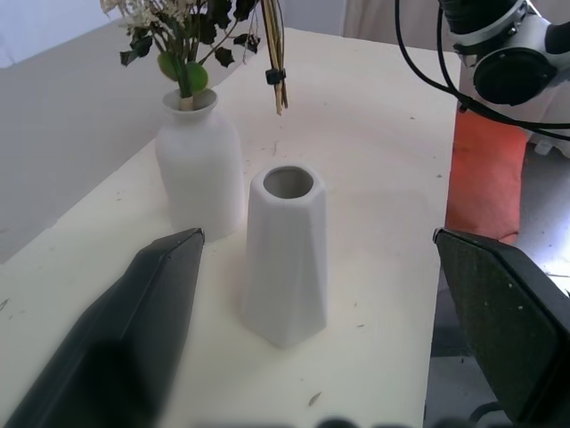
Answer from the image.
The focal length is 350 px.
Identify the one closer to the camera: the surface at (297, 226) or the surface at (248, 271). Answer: The surface at (297, 226), by the look of it.
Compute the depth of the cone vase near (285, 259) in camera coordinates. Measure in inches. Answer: Estimated at 8.3 inches.
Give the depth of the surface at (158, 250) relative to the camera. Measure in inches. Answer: Maybe 3.1 inches.
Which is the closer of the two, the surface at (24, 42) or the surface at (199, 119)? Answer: The surface at (199, 119) is closest.
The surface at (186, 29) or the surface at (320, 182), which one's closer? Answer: The surface at (320, 182), it seems.
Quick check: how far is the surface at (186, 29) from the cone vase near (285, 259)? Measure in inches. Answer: 6.9 inches or so.
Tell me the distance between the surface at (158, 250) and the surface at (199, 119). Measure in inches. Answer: ~8.7 inches
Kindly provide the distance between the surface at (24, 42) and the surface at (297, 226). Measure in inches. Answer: Approximately 30.1 inches.
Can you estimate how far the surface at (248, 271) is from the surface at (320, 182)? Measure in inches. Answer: 3.1 inches or so.
